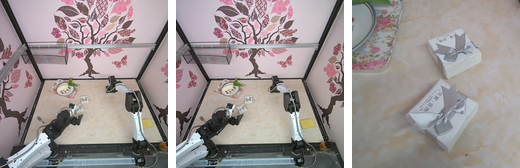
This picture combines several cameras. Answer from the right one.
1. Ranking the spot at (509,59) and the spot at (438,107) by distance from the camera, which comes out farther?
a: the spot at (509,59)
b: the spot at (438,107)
a
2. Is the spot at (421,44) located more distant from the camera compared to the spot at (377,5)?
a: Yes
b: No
b
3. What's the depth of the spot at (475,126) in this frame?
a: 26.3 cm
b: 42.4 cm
a
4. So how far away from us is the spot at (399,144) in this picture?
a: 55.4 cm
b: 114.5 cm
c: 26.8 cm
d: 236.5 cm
c
